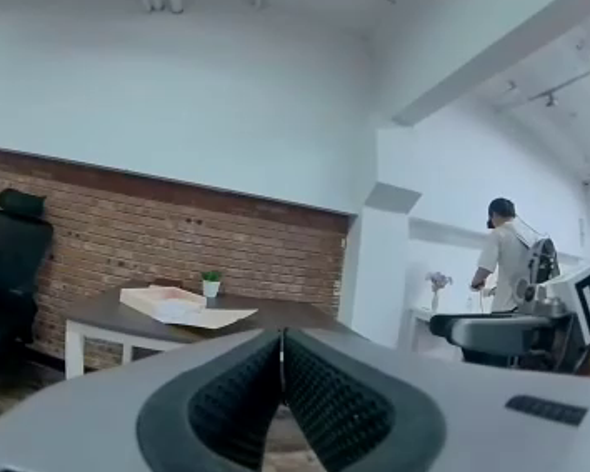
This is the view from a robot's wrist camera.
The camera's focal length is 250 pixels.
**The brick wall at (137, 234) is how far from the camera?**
I'd estimate 147.5 centimetres.

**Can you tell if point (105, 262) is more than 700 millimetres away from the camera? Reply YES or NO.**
YES

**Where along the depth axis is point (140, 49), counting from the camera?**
About 135.9 centimetres.

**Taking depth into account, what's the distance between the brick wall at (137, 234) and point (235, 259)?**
About 67.7 centimetres.

